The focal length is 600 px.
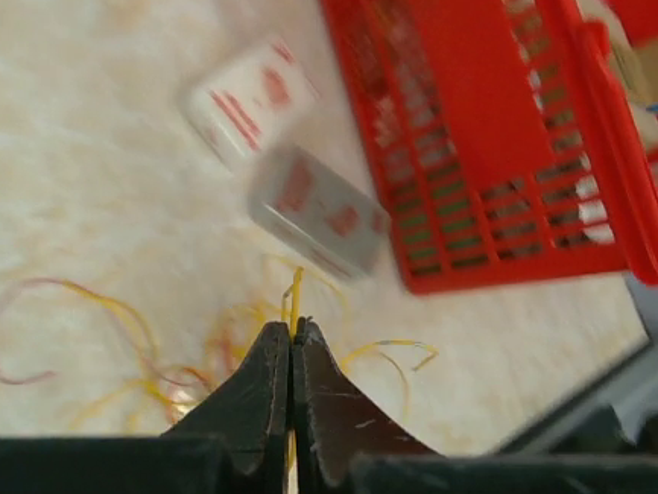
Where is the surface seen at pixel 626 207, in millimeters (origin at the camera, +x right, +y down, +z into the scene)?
(169, -22, 349)

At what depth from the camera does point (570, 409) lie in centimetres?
63.0

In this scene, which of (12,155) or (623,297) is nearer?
(12,155)

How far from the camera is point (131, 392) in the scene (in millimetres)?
380

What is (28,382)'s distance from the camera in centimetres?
34.5

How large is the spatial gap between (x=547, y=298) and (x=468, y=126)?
298mm

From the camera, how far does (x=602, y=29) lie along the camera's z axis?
34.5cm

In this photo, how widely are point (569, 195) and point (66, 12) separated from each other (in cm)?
37.5

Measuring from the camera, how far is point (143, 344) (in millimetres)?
393

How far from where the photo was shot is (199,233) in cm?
44.1

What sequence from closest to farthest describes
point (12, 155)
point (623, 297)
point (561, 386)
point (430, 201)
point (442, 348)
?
point (12, 155)
point (430, 201)
point (442, 348)
point (561, 386)
point (623, 297)

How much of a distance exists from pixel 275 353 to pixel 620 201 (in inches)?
11.64

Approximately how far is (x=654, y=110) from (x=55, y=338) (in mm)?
547

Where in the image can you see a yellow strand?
[292, 294]

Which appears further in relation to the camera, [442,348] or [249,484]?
[442,348]

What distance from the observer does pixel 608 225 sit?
376mm

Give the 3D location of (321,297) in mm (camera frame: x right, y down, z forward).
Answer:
(-7, 41, 490)

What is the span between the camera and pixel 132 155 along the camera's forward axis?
42.5 centimetres
